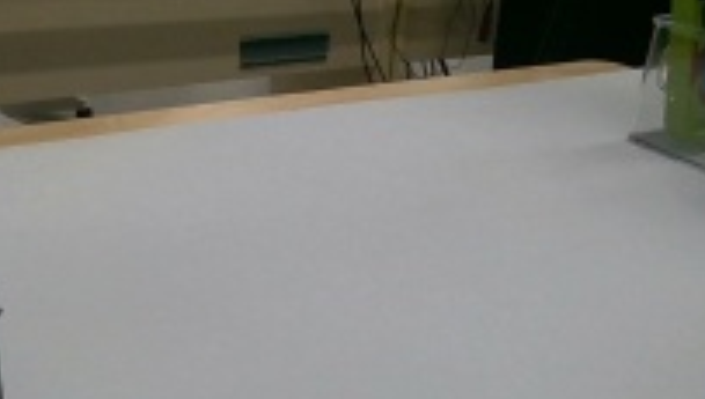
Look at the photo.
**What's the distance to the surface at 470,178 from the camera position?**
16.4 inches

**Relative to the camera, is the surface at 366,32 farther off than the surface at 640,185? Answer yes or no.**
yes

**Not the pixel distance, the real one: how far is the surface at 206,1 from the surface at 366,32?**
15.4 inches

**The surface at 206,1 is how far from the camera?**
60.4 inches

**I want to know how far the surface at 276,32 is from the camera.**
64.7 inches

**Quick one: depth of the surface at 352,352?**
10.2 inches

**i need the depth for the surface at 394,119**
19.6 inches

